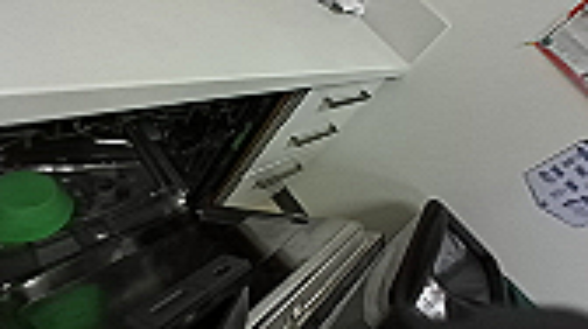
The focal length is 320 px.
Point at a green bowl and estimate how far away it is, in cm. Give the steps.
Position in the image: (29, 204)
Opposite edges: (36, 173), (36, 239)
Size in the image = 239 - 173 = 66 px
Real size: about 17.6 cm
Distance from the camera = focal length * real size / size in the image = 320 * 17.6 / 66 = 85.3 cm
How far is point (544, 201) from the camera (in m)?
0.97
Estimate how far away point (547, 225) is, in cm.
97.7
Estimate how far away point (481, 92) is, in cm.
99.1
